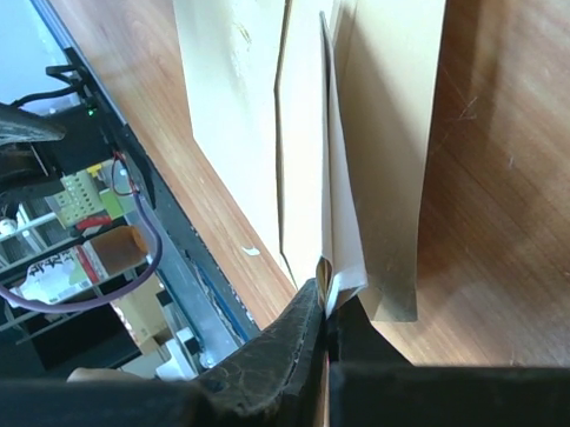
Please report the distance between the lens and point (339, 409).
Approximately 32 millimeters.
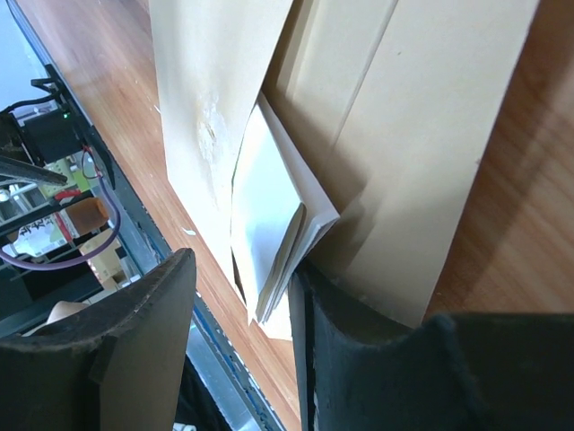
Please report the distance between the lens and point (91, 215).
Approximately 876 millimeters.
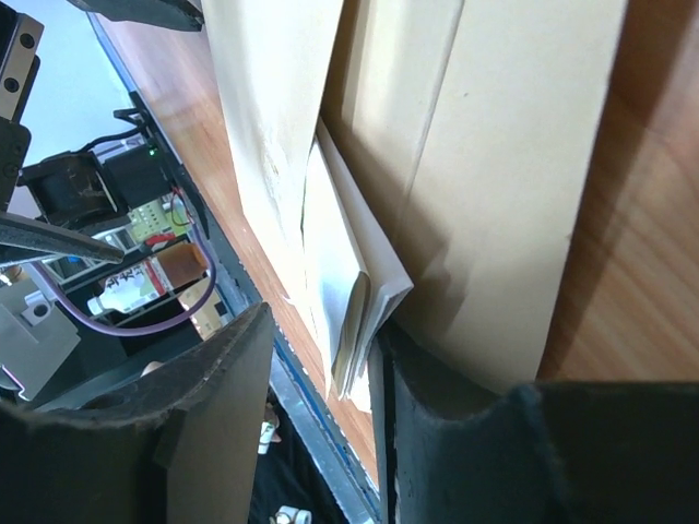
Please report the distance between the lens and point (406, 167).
Approximately 90 millimeters.
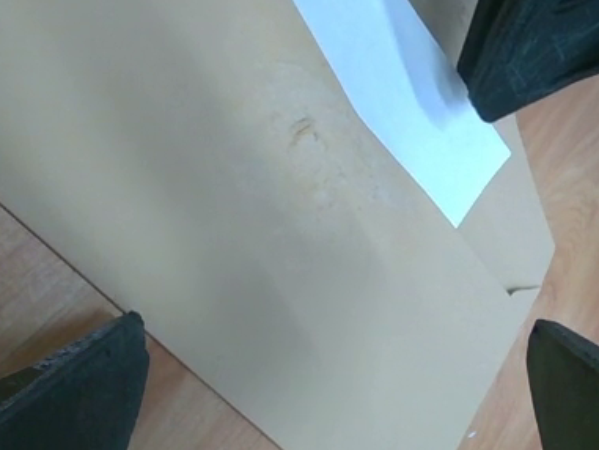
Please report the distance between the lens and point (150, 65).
Approximately 158 millimeters.
